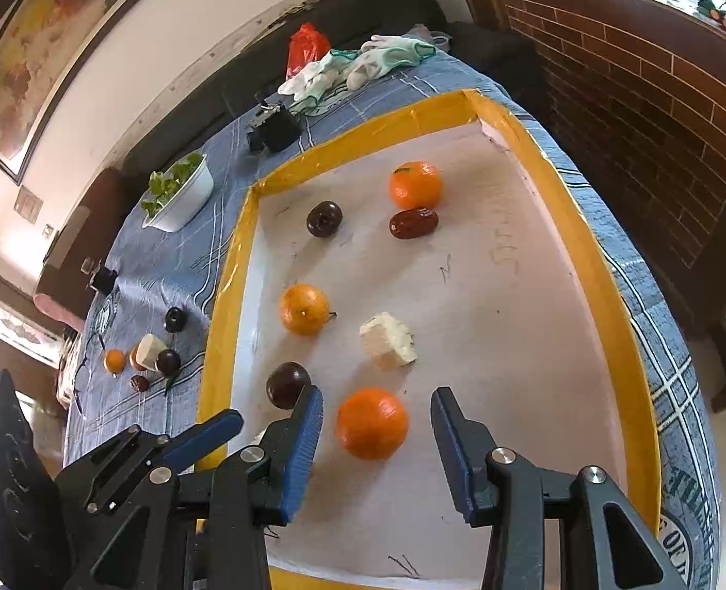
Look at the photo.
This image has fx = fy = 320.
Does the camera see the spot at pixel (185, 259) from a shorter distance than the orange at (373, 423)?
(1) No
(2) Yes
(1) No
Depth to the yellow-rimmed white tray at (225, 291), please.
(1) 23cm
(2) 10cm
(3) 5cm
(1) 23cm
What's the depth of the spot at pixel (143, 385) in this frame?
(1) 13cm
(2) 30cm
(2) 30cm
